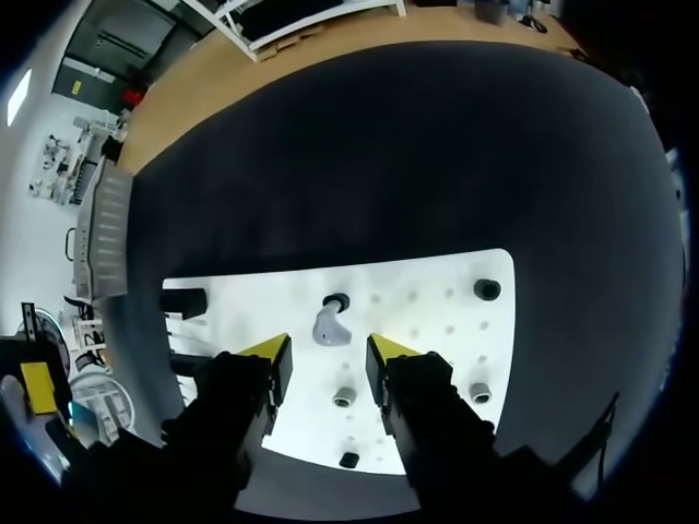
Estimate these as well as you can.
the surface at 154,178 depth (from camera): 240 mm
the small lilac earbud @ 328,324 observed depth: 98 mm
the board @ 437,317 camera range: 111 mm
true distance the small lilac earbud @ 328,324 to the board @ 437,317: 58 mm
z offset the surface at 141,266 from the surface at 450,338: 129 mm
greater camera distance (the surface at 475,230, the surface at 304,233): the surface at 304,233
measured depth of the surface at 416,186: 124 mm
lens-to-surface at 359,394 distance: 122 mm
